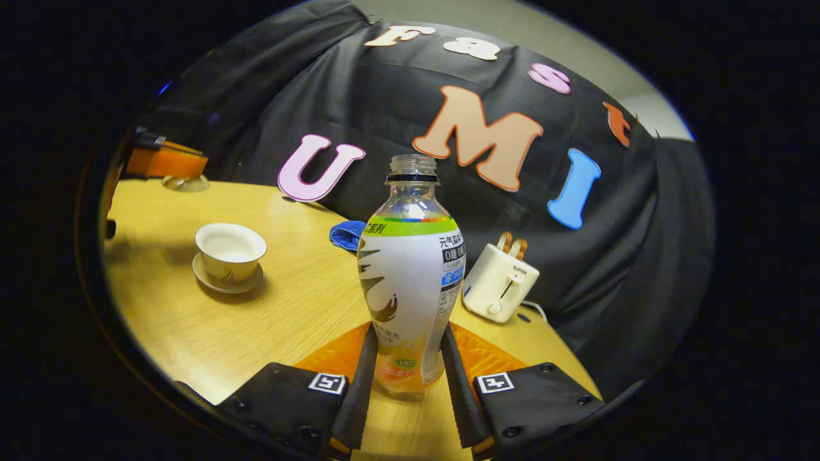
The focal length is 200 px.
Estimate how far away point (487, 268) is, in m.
0.45
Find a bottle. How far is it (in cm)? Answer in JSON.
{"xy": [411, 257], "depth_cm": 9.3}
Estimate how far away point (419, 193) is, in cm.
10.7
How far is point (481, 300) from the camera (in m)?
0.44
